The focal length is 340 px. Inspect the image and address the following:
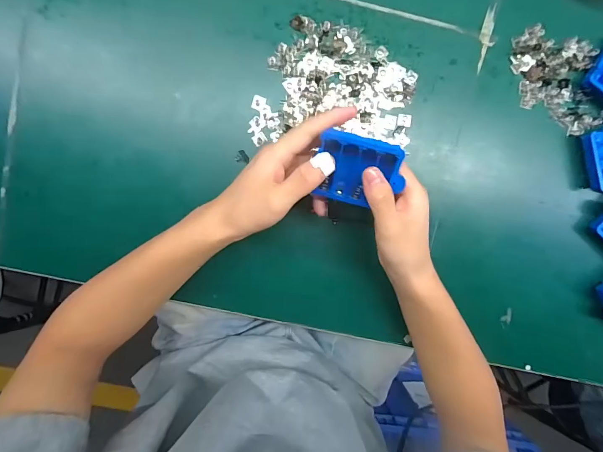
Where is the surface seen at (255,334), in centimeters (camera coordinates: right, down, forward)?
(-7.1, 16.8, 51.9)

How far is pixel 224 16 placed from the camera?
354 millimetres

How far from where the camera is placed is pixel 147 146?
0.370m

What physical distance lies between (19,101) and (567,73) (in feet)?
1.980

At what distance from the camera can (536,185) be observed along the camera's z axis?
0.406 meters

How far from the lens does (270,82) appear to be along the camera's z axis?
14.52 inches

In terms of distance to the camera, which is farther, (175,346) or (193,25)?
(175,346)

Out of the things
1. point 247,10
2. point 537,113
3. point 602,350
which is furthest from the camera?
point 602,350

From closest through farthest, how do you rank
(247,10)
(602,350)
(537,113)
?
(247,10) < (537,113) < (602,350)

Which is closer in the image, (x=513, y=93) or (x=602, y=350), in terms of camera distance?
(x=513, y=93)

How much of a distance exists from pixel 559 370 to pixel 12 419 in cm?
57.5

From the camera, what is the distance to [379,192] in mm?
283

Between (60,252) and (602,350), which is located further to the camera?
(602,350)

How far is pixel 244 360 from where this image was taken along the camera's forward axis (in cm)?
47.7

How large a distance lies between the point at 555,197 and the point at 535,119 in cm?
9.9

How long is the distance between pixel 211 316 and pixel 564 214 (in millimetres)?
488

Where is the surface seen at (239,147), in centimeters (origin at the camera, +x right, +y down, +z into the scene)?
(-6.8, -8.7, 37.2)

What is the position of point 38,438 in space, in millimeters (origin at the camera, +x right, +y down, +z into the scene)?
(-193, 155, 245)

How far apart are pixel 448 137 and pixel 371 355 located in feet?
1.116

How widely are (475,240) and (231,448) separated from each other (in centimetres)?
34.7

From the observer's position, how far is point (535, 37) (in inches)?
14.79

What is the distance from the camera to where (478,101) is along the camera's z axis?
38.7 centimetres

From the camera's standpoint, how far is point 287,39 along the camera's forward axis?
363 millimetres
